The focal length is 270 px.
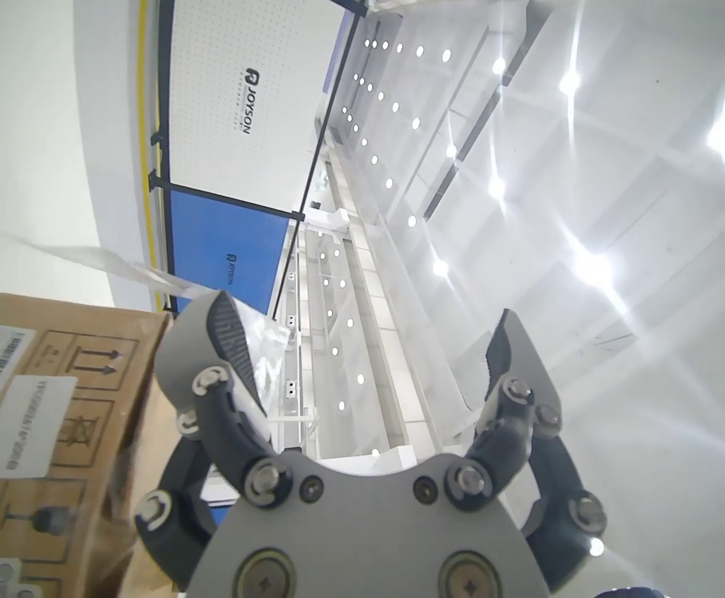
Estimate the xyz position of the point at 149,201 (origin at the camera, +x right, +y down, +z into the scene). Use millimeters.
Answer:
(-1671, -739, 1970)

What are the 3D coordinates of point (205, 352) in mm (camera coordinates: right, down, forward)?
(-52, 17, 84)

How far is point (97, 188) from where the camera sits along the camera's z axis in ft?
4.207

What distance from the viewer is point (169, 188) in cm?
203.4

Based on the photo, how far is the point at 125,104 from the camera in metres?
1.370

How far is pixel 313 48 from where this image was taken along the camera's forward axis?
5.218ft

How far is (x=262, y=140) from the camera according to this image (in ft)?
6.262

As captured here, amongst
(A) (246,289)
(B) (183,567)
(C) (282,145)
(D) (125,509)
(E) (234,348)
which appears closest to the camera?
(B) (183,567)

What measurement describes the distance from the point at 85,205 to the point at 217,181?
209.6 cm

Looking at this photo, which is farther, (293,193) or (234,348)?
(293,193)

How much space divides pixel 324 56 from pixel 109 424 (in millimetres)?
2191

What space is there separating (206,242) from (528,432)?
2822 mm

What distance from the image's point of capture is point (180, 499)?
0.224ft

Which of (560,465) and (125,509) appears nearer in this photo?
(560,465)

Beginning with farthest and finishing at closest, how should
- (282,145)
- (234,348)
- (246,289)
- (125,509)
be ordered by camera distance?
(246,289)
(282,145)
(125,509)
(234,348)

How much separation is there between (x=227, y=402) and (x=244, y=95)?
2269 mm

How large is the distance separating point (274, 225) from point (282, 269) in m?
0.523

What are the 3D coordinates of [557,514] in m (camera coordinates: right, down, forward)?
(0.047, 0.054, 0.063)

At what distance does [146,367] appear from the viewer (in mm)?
143

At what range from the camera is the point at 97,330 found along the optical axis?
0.142m

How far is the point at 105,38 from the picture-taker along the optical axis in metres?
1.040

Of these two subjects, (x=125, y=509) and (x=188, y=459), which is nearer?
(x=188, y=459)

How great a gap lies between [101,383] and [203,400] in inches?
4.10
